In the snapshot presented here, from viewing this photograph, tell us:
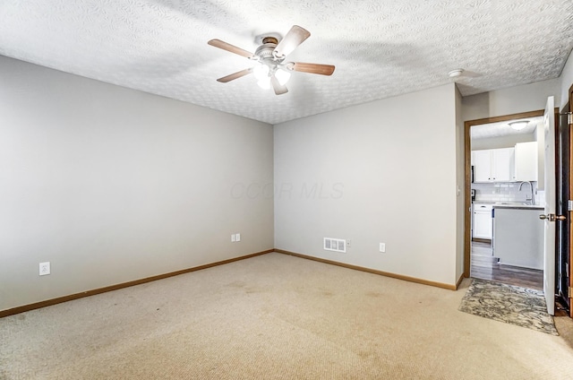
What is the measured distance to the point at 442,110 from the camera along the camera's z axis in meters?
3.44

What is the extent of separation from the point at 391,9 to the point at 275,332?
2702mm

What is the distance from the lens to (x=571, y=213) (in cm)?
248

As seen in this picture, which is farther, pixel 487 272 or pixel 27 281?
pixel 487 272

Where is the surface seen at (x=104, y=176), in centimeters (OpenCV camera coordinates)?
(-222, -17, 332)

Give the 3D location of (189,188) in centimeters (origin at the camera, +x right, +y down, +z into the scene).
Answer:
(-149, -2, 418)

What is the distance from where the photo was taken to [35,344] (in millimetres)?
2178

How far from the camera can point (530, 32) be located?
2.23 metres

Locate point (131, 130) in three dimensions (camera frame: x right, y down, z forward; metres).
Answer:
(-2.03, -0.78, 3.55)

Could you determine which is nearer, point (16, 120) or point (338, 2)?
point (338, 2)

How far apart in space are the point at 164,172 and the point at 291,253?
8.82ft

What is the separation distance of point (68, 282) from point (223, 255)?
2.08m

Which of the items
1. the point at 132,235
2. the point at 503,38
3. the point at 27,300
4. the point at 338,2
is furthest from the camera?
the point at 132,235

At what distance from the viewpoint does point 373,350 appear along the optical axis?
81.8 inches

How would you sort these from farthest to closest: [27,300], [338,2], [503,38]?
[27,300], [503,38], [338,2]

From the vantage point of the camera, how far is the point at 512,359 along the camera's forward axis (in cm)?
198

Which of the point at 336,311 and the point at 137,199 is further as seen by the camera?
the point at 137,199

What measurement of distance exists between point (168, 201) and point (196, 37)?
236 cm

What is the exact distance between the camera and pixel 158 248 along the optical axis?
380 cm

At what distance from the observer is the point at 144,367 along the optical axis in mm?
1901

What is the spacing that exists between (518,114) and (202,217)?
4.58 meters

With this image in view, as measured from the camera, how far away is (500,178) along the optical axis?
250 inches

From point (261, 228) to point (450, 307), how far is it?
3313 millimetres
